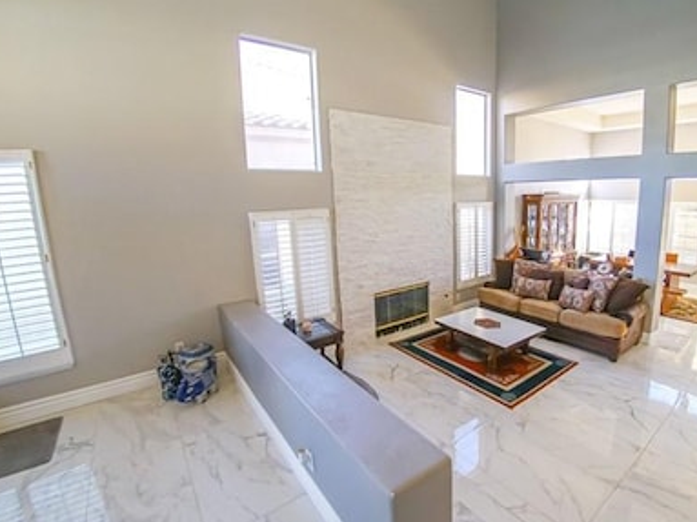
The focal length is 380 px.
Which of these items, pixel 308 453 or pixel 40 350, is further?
pixel 40 350

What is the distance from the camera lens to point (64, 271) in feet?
12.2

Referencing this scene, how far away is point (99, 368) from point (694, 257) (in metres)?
9.93

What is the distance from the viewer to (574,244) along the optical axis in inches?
315

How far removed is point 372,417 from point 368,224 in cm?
316

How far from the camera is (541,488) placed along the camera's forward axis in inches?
89.2

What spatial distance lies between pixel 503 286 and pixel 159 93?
4.69m

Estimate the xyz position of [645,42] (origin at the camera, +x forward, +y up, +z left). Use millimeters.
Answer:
(3909, 2605, -3555)

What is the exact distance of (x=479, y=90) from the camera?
569 centimetres

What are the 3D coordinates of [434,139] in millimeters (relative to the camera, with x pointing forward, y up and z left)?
(5244, 1708, -1294)

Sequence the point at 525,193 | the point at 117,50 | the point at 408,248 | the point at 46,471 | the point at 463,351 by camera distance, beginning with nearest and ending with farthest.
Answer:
1. the point at 46,471
2. the point at 117,50
3. the point at 463,351
4. the point at 408,248
5. the point at 525,193

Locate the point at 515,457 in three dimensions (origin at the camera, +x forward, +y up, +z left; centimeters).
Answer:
(258, -147, -128)

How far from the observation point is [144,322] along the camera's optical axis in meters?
4.03

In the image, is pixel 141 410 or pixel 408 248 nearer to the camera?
pixel 141 410

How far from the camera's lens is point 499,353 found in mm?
3820

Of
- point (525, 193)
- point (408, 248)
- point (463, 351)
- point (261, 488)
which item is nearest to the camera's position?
point (261, 488)

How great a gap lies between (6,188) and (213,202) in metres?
1.38

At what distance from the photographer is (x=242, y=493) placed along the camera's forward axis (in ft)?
8.46

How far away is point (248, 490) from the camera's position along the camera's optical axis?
2603mm

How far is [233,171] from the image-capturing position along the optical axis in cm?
417

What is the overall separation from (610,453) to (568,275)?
8.94 ft

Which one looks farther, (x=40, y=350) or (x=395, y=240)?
(x=395, y=240)

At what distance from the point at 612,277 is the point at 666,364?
3.83 feet
